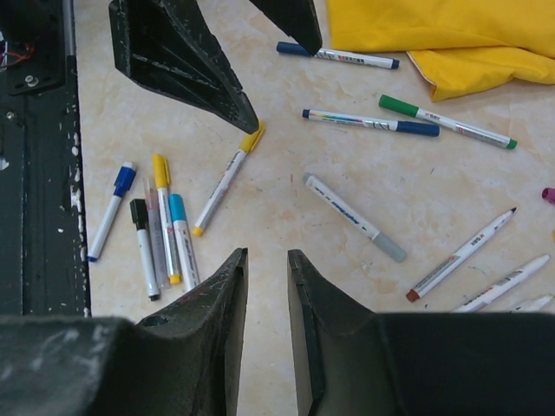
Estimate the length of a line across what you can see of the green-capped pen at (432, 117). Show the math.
Real size ~ 13.9 cm
Edges: (380, 100), (515, 145)
Size in the image = sqrt((515 - 380)**2 + (145 - 100)**2) = 142 px
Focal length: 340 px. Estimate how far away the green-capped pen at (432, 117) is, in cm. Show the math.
Distance from the camera = focal length * real size / size in the image = 340 * 13.9 / 142 = 33.3 cm
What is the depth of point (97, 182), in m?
0.37
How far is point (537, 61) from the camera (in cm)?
34.1
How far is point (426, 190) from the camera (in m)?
0.33
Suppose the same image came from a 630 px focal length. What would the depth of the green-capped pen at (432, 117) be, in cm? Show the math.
Distance from the camera = focal length * real size / size in the image = 630 * 13.9 / 142 = 61.7 cm
